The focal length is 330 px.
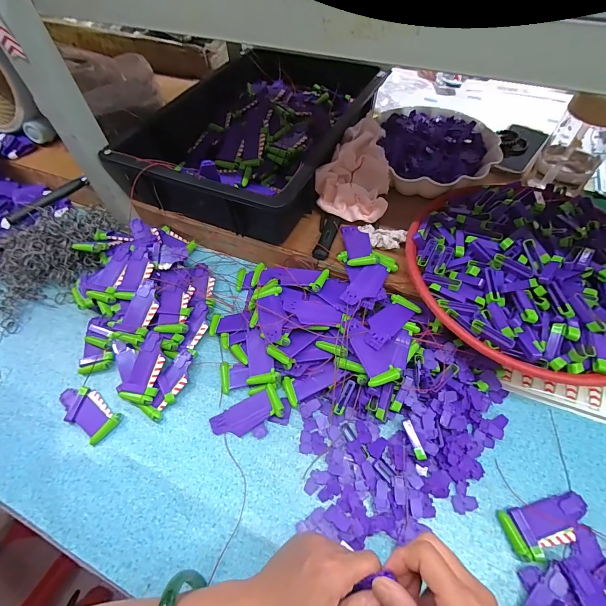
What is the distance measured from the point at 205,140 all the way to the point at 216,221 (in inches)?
7.73

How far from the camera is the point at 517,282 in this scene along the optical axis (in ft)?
1.29

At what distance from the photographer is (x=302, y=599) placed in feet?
0.76

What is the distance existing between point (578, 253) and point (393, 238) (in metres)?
0.22

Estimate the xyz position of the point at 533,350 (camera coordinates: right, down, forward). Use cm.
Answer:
(24.9, 5.1, 35.4)

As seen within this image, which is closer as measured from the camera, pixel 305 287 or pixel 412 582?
pixel 412 582

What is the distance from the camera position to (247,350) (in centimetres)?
43.9

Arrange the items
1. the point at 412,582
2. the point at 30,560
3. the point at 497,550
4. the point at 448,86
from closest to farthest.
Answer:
the point at 412,582 < the point at 497,550 < the point at 448,86 < the point at 30,560

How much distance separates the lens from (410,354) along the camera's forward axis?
40.2cm

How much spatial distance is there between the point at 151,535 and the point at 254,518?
111mm

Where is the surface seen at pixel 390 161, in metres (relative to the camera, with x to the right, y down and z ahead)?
(0.132, -0.215, 0.497)

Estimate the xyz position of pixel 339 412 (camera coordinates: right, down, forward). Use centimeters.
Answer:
(4.5, 13.5, 40.4)

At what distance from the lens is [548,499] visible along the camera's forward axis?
1.149 feet

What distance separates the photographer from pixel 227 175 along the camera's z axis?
0.53 meters

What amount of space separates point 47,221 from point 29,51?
23.2 centimetres

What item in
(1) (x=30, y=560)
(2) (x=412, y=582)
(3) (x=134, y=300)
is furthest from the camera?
(1) (x=30, y=560)

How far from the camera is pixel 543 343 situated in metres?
0.36

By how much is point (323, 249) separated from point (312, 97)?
1.177 ft

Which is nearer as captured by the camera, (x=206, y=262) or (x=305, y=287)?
(x=305, y=287)

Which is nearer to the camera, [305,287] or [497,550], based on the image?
[497,550]

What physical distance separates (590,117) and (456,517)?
54.5cm

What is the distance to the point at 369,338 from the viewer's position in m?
0.40

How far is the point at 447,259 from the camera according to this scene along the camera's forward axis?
0.43 m
